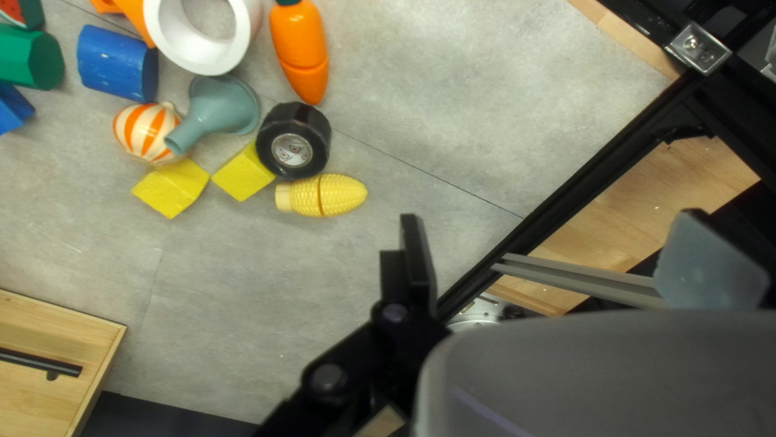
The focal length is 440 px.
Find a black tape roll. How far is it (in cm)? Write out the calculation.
Pixel: (295, 132)
Edges: (259, 130), (328, 150)
Span in the image = sqrt((328 - 259)^2 + (150 - 130)^2) = 72 px
Real span ≈ 5.3 cm
Depth = focal length * real span / span in the image = 440 * 5.3 / 72 = 32.4 cm
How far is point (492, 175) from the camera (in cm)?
38.3
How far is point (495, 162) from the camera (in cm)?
37.4
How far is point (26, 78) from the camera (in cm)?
28.9
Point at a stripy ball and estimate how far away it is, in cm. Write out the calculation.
Pixel: (144, 121)
Edges: (145, 104), (148, 162)
Span in the image = sqrt((148 - 145)^2 + (162 - 104)^2) = 58 px
Real span ≈ 4.1 cm
Depth = focal length * real span / span in the image = 440 * 4.1 / 58 = 31.1 cm
